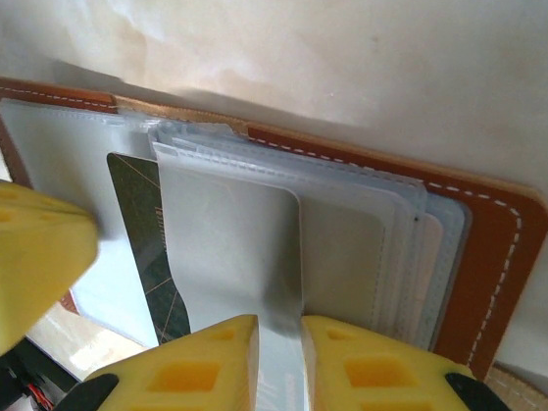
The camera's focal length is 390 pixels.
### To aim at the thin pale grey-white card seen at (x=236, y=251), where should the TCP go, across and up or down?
11 millimetres left, 20 millimetres up

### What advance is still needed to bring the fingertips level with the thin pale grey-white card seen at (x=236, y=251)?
6 millimetres

